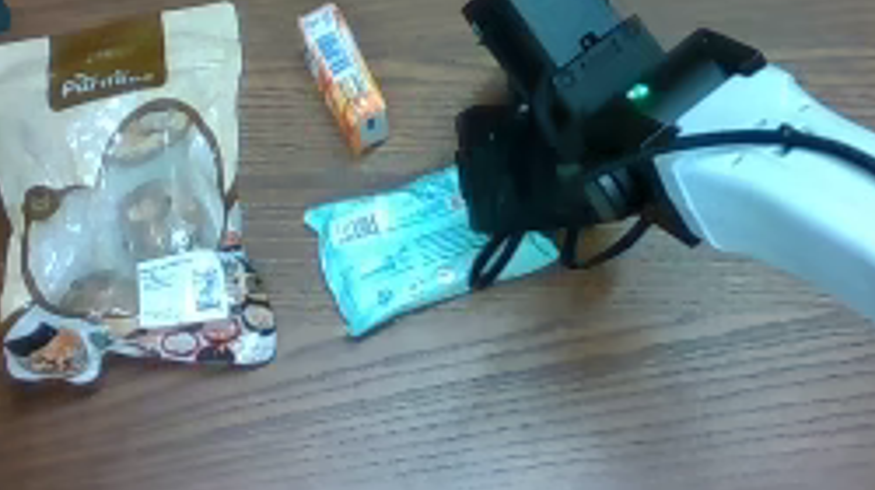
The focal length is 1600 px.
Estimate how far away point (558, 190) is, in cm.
78.2
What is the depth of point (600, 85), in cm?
71.1
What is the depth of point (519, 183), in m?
0.816
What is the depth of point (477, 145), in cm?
81.8
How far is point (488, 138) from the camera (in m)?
0.820
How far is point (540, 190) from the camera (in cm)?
79.8
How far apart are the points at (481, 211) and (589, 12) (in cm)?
14.6
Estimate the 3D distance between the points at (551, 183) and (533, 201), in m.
0.034
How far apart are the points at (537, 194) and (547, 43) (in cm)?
12.1
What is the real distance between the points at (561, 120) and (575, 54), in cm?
6.3
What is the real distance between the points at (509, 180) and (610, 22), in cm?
13.6
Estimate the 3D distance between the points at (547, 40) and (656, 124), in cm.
8.5
